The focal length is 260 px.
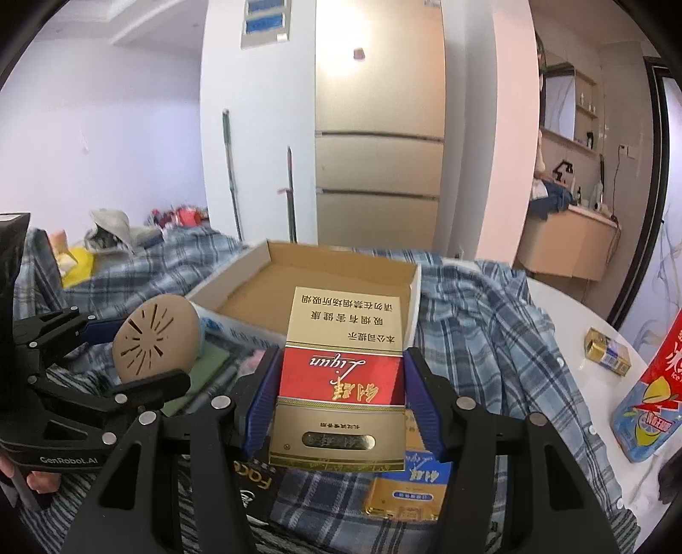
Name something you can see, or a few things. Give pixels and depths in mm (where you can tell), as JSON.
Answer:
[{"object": "blue plaid cloth", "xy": [490, 324], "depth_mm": 275}, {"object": "small gold pack", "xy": [608, 352]}, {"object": "black box", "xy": [256, 486], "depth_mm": 124}]

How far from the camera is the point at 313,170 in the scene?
1.497 metres

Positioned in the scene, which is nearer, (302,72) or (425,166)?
(425,166)

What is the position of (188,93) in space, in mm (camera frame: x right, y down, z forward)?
(-1935, -2435, 2249)

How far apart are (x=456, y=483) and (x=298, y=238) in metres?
1.752

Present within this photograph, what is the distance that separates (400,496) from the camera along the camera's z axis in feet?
0.402

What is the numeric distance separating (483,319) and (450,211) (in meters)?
1.437

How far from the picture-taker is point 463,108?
1.175 meters

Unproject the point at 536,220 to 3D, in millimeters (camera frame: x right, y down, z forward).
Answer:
(1009, -327, 1035)

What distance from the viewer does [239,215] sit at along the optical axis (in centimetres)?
170.3

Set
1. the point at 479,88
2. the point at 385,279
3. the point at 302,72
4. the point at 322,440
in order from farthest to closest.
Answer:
the point at 302,72, the point at 479,88, the point at 385,279, the point at 322,440

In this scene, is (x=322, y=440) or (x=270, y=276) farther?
(x=270, y=276)

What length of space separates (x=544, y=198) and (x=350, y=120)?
98.5 cm

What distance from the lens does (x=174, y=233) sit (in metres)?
0.461

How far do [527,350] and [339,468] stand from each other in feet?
0.747

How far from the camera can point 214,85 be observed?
3.996ft

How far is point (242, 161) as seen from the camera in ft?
4.925

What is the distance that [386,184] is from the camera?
1.005m
